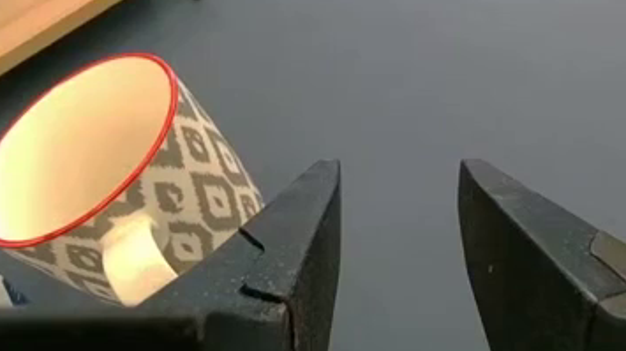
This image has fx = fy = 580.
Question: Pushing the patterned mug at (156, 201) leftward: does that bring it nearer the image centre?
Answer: no

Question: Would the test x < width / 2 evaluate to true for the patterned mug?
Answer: yes

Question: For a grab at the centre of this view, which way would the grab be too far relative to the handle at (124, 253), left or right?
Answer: right

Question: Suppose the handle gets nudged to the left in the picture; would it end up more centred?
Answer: no

